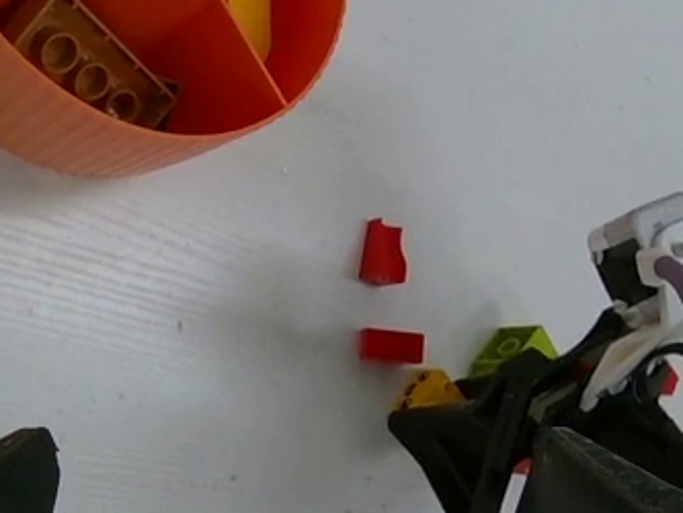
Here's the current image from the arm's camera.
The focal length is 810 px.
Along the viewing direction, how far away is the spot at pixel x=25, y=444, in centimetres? 14 centimetres
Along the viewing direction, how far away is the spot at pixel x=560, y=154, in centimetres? 53 centimetres
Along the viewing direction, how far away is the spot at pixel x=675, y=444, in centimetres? 30 centimetres
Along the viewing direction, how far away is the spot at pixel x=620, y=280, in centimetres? 29 centimetres
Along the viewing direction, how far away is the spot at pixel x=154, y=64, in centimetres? 30 centimetres
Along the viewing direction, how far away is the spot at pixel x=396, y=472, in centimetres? 42 centimetres
